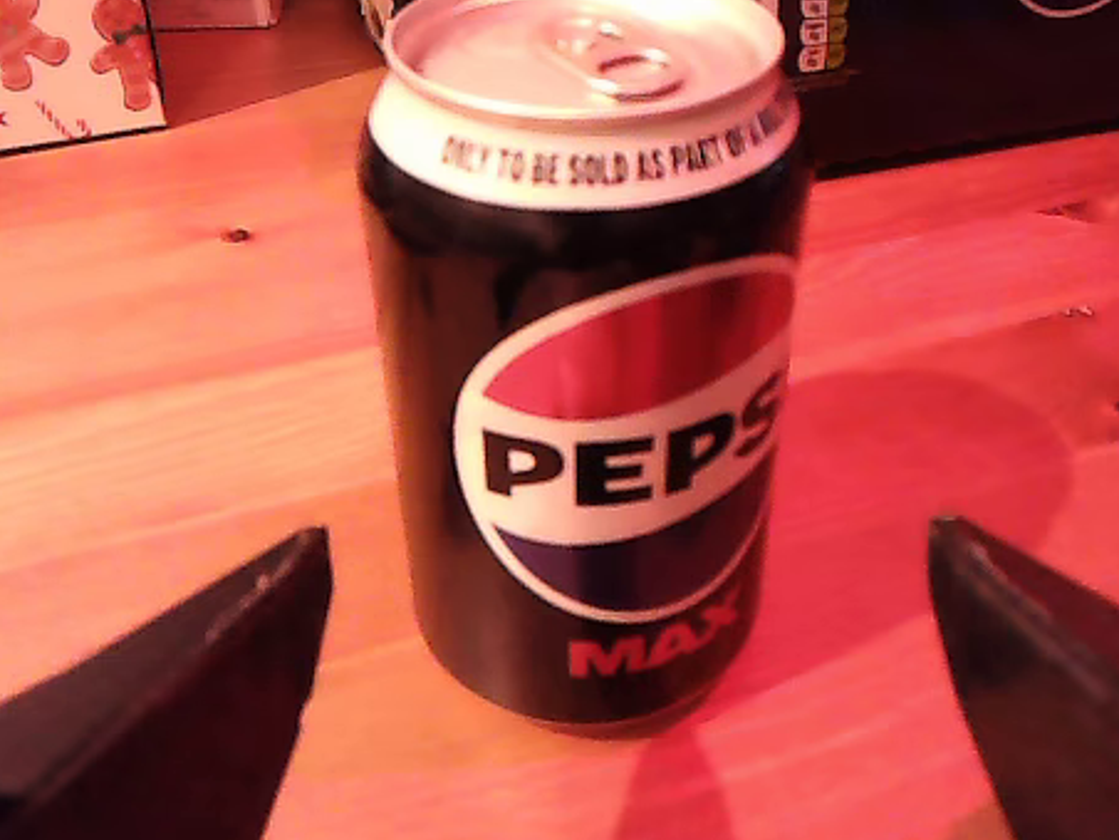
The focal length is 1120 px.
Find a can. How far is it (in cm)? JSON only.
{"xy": [585, 172], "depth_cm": 13.3}
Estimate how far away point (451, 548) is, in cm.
17.2
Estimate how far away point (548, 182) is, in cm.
13.4
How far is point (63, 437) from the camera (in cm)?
25.8
